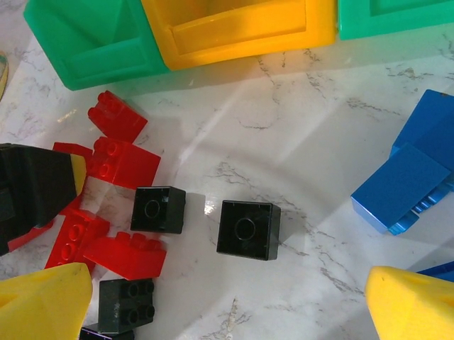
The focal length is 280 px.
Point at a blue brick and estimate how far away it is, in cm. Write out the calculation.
Location: (408, 183)
Edges: (380, 168), (421, 210)
Apparent span = √((421 - 380)² + (210 - 168)²) = 59 px
Physical span ≈ 2.4 cm
Depth = focal length × physical span / apparent span = 280 × 2.4 / 59 = 11.4 cm
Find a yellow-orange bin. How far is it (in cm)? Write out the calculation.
Location: (197, 32)
Edges: (154, 35), (335, 35)
Apparent span = 335 - 154 = 181 px
Physical span ≈ 12.0 cm
Depth = focal length × physical span / apparent span = 280 × 12.0 / 181 = 18.6 cm
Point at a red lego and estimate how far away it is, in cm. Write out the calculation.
Location: (117, 120)
Edges: (96, 104), (137, 136)
Apparent span = √((137 - 96)² + (136 - 104)²) = 52 px
Physical span ≈ 4.8 cm
Depth = focal length × physical span / apparent span = 280 × 4.8 / 52 = 25.8 cm
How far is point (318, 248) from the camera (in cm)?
16.2
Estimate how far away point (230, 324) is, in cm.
17.3
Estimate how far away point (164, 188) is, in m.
0.192
